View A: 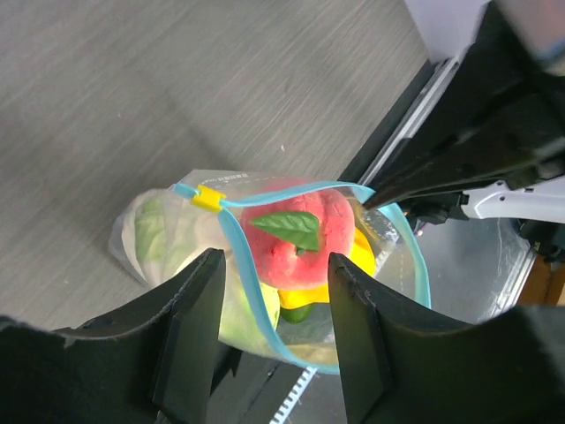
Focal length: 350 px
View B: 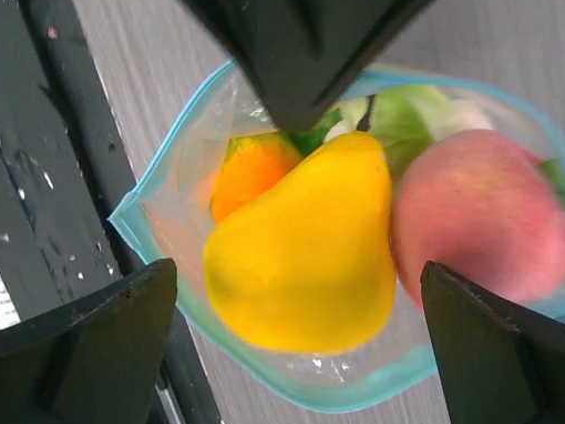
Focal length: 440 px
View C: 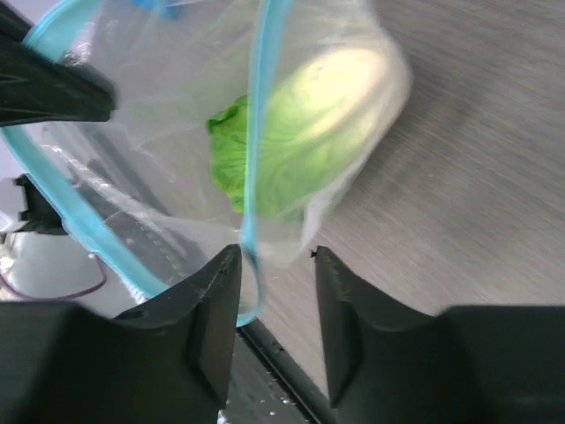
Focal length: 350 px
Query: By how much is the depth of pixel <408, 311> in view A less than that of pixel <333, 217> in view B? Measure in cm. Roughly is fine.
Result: 7 cm
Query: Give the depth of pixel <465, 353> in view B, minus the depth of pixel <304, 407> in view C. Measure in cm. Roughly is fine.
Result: -29 cm
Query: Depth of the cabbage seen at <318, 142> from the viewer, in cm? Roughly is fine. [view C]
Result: 25 cm
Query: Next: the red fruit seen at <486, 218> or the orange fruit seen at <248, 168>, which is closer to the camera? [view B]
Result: The red fruit
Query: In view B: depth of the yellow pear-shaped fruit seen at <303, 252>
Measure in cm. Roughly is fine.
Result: 15 cm
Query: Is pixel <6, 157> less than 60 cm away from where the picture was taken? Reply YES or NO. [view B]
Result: YES
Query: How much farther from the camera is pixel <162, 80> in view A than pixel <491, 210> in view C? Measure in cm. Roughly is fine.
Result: 8 cm
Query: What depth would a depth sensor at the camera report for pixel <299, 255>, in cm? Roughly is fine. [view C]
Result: 38 cm
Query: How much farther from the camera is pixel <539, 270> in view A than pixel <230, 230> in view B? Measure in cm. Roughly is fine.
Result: 105 cm
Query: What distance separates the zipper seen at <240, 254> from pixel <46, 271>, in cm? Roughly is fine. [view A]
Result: 25 cm
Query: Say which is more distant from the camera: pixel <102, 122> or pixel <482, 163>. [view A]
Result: Pixel <102, 122>
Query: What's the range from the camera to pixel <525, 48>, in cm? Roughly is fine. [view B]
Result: 35 cm
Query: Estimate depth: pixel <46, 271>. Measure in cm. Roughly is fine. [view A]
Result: 32 cm
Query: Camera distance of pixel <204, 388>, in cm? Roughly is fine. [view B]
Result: 43 cm
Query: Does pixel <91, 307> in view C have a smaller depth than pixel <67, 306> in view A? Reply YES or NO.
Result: NO
